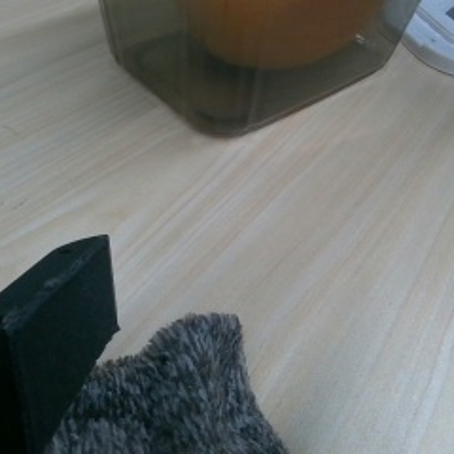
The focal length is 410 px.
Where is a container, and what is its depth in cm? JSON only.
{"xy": [237, 61], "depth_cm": 21.3}
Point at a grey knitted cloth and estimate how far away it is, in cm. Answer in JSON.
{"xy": [165, 401], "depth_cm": 12.2}
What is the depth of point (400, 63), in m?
0.338
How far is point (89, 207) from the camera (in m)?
0.202
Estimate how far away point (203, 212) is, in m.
0.210
